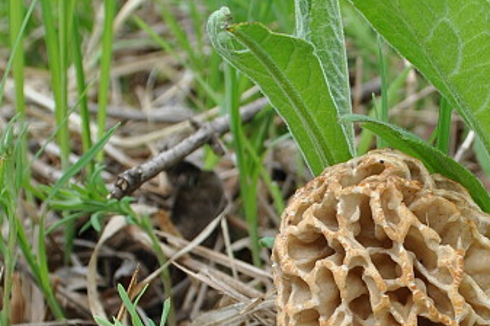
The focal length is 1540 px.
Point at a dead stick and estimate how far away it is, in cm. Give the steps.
Position in the image: (182, 149)
Edge pixels: (111, 192), (266, 98)
Apparent span = sqrt((266 - 111)^2 + (192 - 98)^2) = 181 px
Real span ≈ 6.1 cm
Distance = focal length * real span / apparent span = 1540 * 6.1 / 181 = 51.9 cm
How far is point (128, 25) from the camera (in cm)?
71.4
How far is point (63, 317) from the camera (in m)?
0.49
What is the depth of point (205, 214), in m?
0.55
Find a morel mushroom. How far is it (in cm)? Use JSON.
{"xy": [396, 300], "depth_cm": 41.5}
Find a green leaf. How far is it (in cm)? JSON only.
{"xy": [448, 50], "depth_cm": 41.8}
